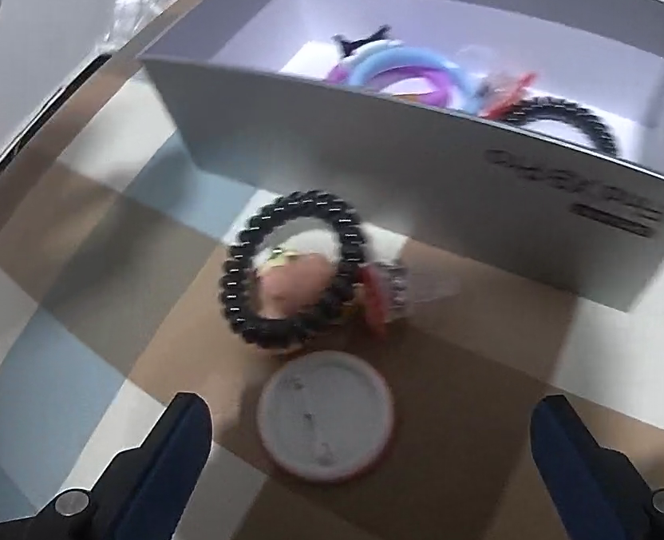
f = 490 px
**Question:** Camera distance of the spot at (403, 455)? (Unit: inches)
**Answer:** 5.3 inches

**Question:** Camera distance of the spot at (42, 5)? (Unit: inches)
**Answer:** 30.7 inches

**Question:** Camera distance of the spot at (97, 135)? (Unit: inches)
**Answer:** 9.3 inches

